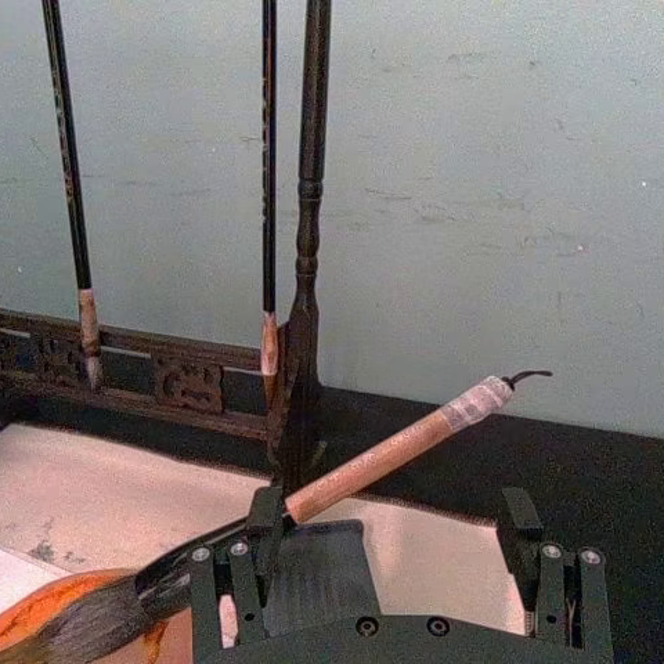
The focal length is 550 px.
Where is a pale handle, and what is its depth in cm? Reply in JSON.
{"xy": [487, 394], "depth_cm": 24.8}
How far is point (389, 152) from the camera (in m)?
0.44
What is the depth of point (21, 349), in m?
0.39
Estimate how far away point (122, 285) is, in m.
0.55
